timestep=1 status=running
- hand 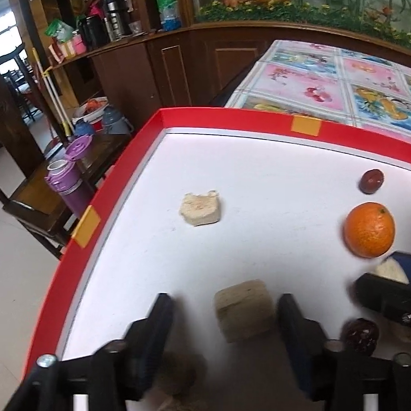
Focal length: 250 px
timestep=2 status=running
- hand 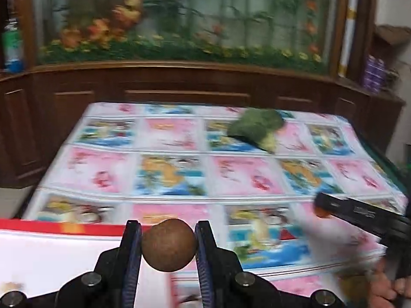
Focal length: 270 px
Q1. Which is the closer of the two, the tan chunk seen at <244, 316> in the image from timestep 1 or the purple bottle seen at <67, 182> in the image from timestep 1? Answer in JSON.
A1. {"result": "tan chunk"}

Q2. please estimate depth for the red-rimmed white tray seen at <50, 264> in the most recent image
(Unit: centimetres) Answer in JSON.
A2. {"result_cm": 29.9}

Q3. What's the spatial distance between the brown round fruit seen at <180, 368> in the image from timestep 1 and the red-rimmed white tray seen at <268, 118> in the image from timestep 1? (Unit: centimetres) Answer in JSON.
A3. {"result_cm": 19.6}

